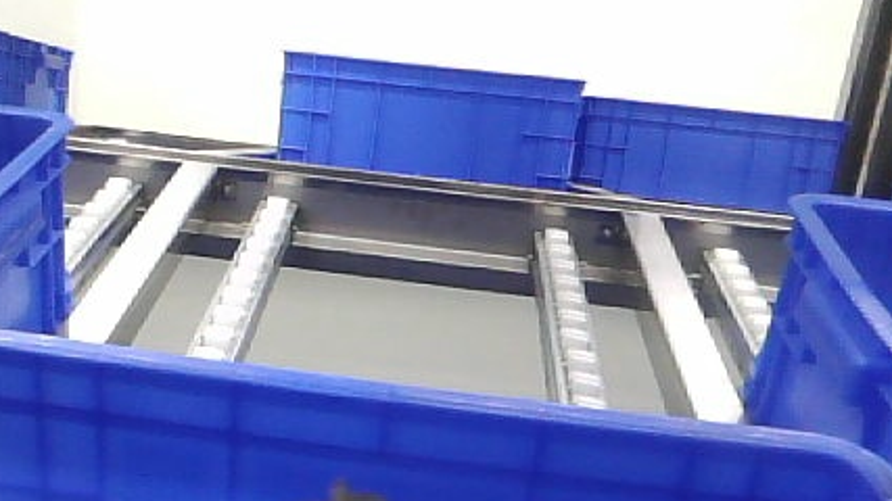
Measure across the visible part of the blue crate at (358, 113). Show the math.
Actual size ≈ 41.7 cm
Opposite edges: (283, 106), (572, 135)
Apparent size = √((572 − 283)² + (135 − 106)²) = 290 px
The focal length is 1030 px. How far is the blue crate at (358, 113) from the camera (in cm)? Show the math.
Distance from the camera = focal length × actual size / apparent size = 1030 × 41.7 / 290 = 148.1 cm
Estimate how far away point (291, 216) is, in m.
1.109
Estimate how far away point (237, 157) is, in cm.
116.6
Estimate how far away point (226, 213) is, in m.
1.151
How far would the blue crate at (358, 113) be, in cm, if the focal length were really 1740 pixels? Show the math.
Distance from the camera = focal length × actual size / apparent size = 1740 × 41.7 / 290 = 250.2 cm
